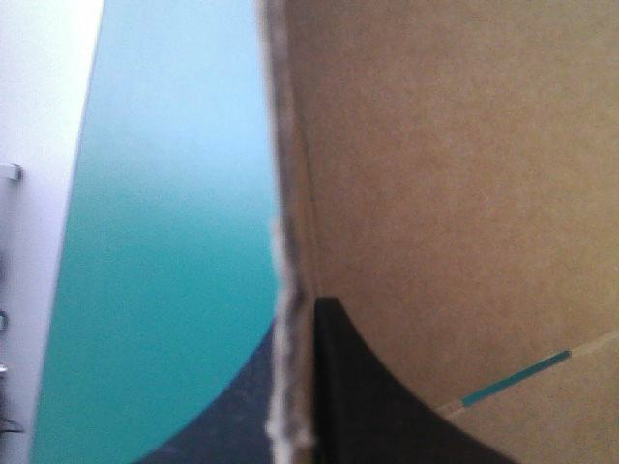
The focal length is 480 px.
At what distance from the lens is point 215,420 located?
0.226 ft

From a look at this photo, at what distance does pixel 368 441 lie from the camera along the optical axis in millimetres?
62

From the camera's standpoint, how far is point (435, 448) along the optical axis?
0.060 metres

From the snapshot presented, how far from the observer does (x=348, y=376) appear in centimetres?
8.1

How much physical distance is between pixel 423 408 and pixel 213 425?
3.1 centimetres

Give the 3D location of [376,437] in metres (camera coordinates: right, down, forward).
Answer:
(0.009, 0.030, 0.063)

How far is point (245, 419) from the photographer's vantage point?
69mm

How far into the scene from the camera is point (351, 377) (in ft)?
0.265

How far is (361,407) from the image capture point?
0.072m

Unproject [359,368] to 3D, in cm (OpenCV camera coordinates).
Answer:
(0.9, 2.8, 8.3)

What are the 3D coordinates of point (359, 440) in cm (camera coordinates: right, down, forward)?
(0.7, 3.0, 6.2)

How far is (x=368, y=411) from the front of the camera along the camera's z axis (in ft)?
0.231

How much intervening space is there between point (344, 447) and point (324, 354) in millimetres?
30

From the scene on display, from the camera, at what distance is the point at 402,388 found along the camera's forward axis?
7.8cm

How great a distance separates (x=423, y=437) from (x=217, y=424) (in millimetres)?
28
